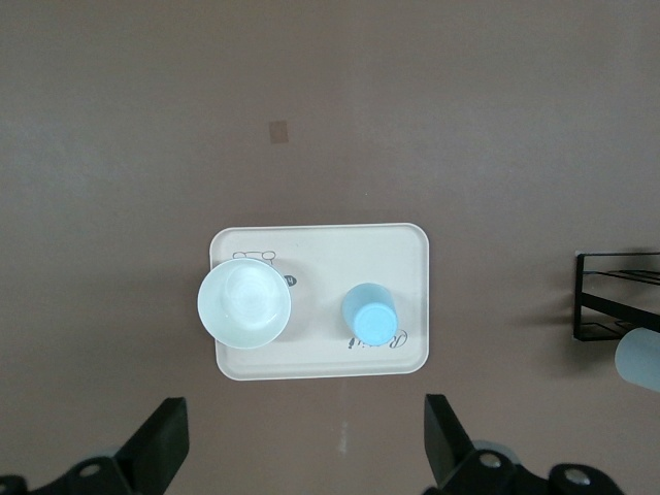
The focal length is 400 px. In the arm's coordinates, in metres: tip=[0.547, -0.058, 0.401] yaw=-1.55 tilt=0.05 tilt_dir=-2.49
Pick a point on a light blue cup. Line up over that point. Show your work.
Light blue cup: at (367, 306)
Where the gripper would land: (318, 259)
Offset right in the picture ≈ 0.060 m
Offset up in the picture ≈ -0.046 m
Picture right, in the arm's axes = (cos(yaw), sin(yaw)) = (cos(-1.55), sin(-1.55)) = (0.021, -1.000)
Picture up, in the arm's axes = (-sin(yaw), cos(yaw)) = (1.000, 0.021)
Move = offset right × picture right + offset up × picture up = 0.060 × (0.021, -1.000) + (-0.046) × (1.000, 0.021) = (-0.045, -0.061) m
Goal = tip + move = (0.547, -0.058) + (-0.045, -0.061) = (0.502, -0.119) m
Distance to move = √((-0.045)² + (-0.061)²) = 0.076 m
Lined up before the move (within 0.02 m)? 0.076 ≥ 0.02, so no
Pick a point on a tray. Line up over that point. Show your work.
Tray: at (324, 260)
Where the gripper would land: (318, 259)
Offset right in the picture ≈ 0.009 m
Offset up in the picture ≈ -0.001 m
Picture right, in the arm's axes = (cos(yaw), sin(yaw)) = (cos(-1.55), sin(-1.55)) = (0.021, -1.000)
Picture up, in the arm's axes = (-sin(yaw), cos(yaw)) = (1.000, 0.021)
Move = offset right × picture right + offset up × picture up = 0.009 × (0.021, -1.000) + (-0.001) × (1.000, 0.021) = (-0.001, -0.009) m
Goal = tip + move = (0.547, -0.058) + (-0.001, -0.009) = (0.546, -0.067) m
Distance to move = √((-0.001)² + (-0.009)²) = 0.009 m
Lined up before the move (within 0.02 m)? 0.009 < 0.02, so yes
